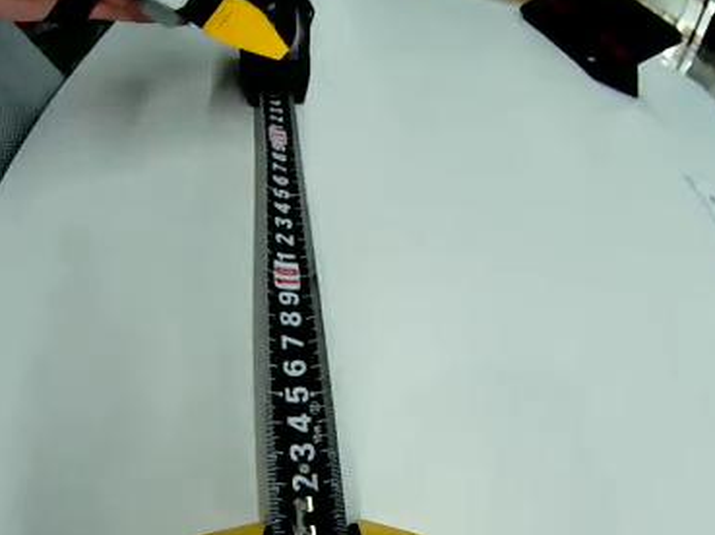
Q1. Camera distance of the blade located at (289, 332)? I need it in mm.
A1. 149 millimetres

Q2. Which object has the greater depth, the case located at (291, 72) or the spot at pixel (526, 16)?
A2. the spot at pixel (526, 16)

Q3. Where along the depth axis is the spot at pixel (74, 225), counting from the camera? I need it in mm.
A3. 183 millimetres

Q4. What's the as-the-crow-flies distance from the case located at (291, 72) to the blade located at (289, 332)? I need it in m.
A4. 0.174 metres

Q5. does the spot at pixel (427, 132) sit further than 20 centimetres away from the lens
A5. yes

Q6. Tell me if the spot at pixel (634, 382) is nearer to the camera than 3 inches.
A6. no

